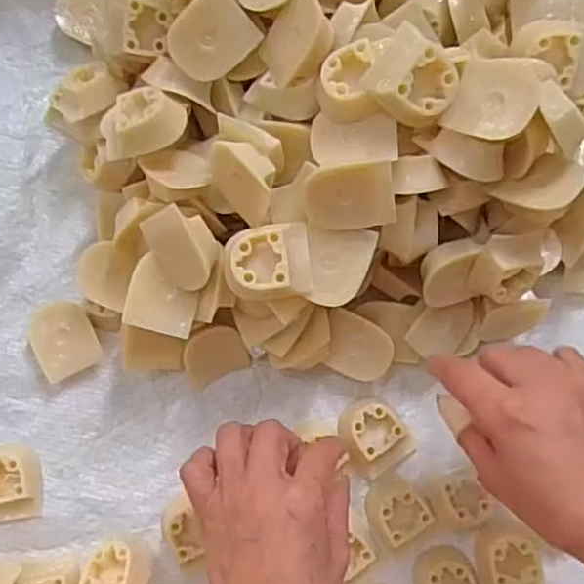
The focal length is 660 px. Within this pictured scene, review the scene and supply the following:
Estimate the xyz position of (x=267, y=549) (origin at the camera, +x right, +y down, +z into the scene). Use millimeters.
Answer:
(-12, 122, 309)

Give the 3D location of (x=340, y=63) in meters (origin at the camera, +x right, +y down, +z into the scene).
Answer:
(0.025, -0.120, 0.345)

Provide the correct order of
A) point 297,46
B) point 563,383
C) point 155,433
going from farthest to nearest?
point 155,433
point 297,46
point 563,383

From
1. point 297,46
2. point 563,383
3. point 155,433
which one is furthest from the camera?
point 155,433

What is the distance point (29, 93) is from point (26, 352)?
183mm

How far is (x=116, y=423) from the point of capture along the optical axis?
42.6 centimetres

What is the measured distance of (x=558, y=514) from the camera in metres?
0.297

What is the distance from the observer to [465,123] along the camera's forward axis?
33.8 centimetres

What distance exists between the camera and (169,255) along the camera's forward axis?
0.366 meters

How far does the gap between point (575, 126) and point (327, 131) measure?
12.7 cm

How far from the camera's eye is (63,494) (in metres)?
0.414

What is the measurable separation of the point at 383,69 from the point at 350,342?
6.40 inches

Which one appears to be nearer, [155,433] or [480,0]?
[480,0]

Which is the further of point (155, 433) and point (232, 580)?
point (155, 433)

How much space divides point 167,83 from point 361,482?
0.893 ft

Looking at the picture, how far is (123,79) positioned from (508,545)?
37.9 cm

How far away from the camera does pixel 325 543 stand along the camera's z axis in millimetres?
323

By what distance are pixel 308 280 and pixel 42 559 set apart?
0.794 ft

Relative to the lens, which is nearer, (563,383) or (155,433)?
(563,383)

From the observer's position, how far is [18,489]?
40.2cm

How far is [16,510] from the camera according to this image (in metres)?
0.403

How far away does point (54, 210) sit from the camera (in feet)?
1.485

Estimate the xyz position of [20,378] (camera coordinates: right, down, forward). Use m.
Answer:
(-0.179, 0.057, 0.433)
